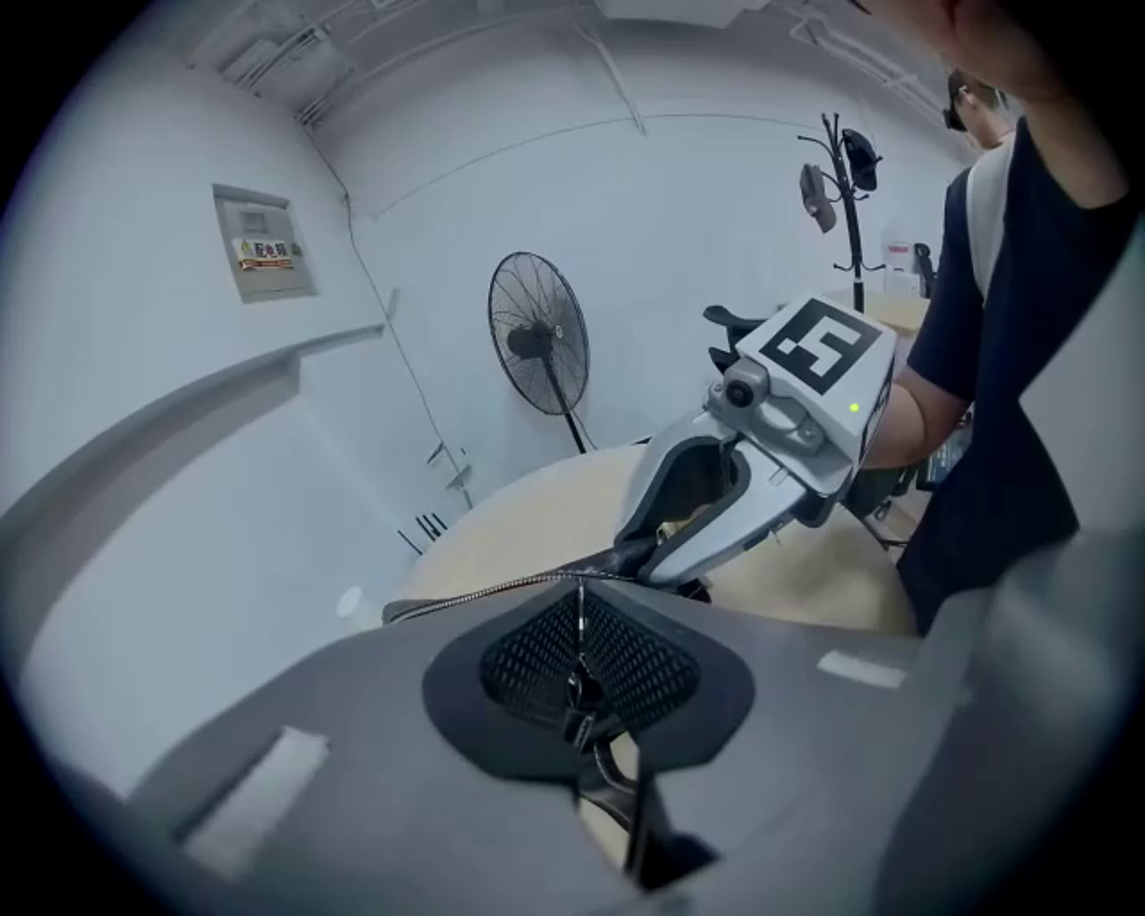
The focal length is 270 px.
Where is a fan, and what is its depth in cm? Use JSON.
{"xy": [539, 331], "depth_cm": 117.1}
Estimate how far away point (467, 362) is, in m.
1.391
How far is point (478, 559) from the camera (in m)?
0.570
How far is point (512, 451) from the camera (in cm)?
167.0
